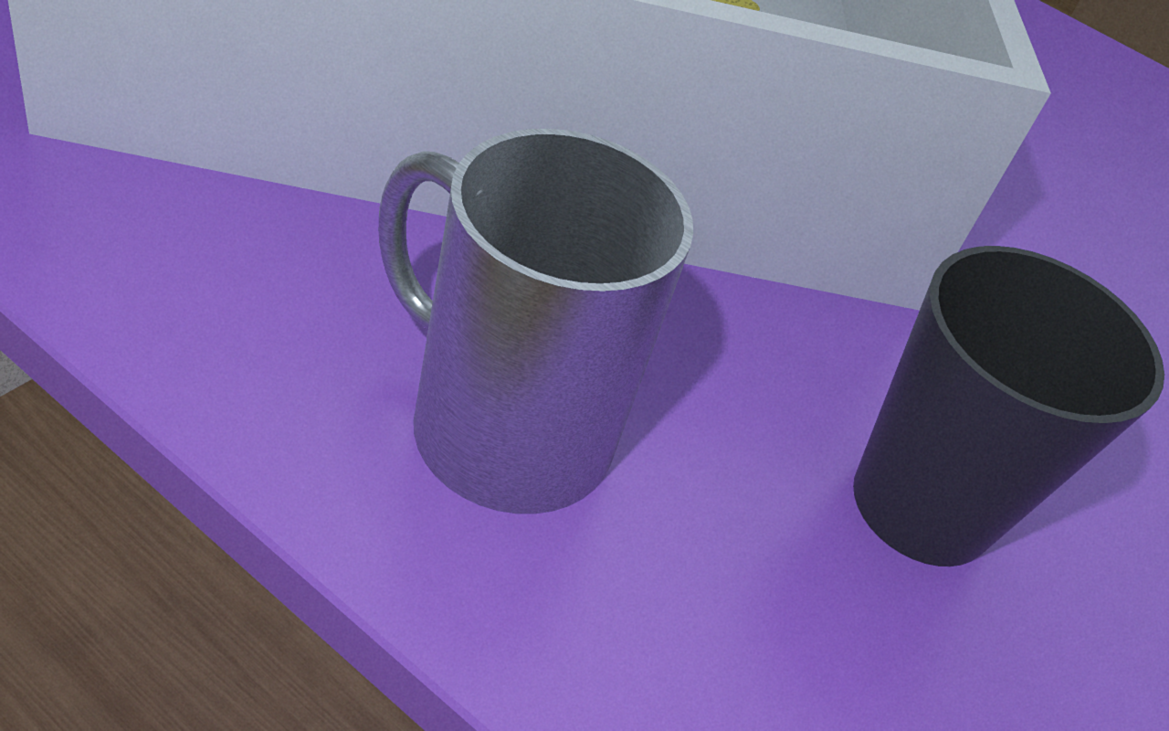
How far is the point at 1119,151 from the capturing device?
2.226 ft

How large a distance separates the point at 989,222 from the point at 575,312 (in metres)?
0.34

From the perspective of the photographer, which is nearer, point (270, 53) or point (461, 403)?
point (461, 403)

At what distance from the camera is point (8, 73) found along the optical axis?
519mm

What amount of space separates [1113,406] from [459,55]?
0.27m

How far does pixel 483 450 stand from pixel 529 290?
7.6 centimetres

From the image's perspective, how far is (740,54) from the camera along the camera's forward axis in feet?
1.48

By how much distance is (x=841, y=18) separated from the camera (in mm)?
711

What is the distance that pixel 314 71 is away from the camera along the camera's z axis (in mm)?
466

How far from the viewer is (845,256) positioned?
520 mm

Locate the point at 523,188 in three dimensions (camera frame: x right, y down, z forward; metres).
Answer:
(-0.021, -0.060, 0.399)

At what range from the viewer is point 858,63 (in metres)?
0.45

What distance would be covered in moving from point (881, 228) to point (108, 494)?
1.02 meters

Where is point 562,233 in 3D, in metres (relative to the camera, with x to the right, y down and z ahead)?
(-0.008, -0.047, 0.416)

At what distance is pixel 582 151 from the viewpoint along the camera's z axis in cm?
39.0

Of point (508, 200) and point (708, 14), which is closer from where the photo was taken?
point (508, 200)

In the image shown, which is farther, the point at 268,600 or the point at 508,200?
the point at 268,600

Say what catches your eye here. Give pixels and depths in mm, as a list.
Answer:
- cup [980, 432]: 379 mm
